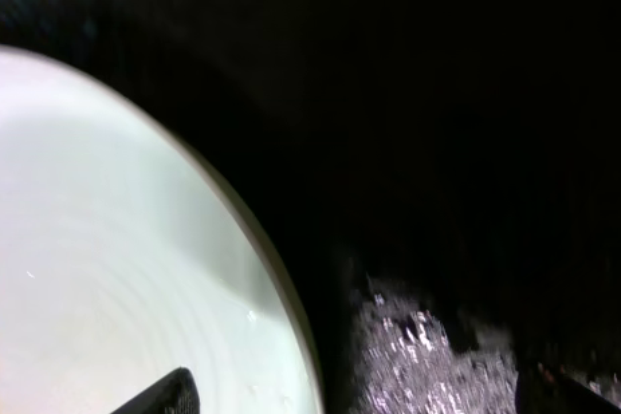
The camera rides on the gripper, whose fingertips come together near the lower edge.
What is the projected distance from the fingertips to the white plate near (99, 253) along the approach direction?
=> approx. 0.05 m
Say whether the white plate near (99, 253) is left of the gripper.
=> yes
